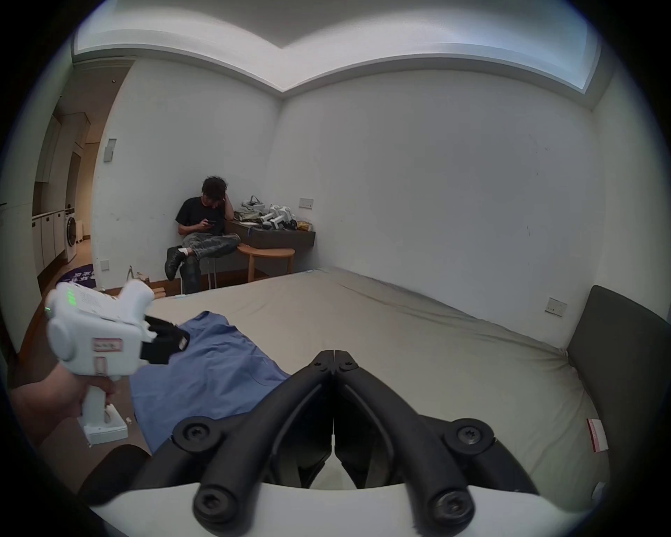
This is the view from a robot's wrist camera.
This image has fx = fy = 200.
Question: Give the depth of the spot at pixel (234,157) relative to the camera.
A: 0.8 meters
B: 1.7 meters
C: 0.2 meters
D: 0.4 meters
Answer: B

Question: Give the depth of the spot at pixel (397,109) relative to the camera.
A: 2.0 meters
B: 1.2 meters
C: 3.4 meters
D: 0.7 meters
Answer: B

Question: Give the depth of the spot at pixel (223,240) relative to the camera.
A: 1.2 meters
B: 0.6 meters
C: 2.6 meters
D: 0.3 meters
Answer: A

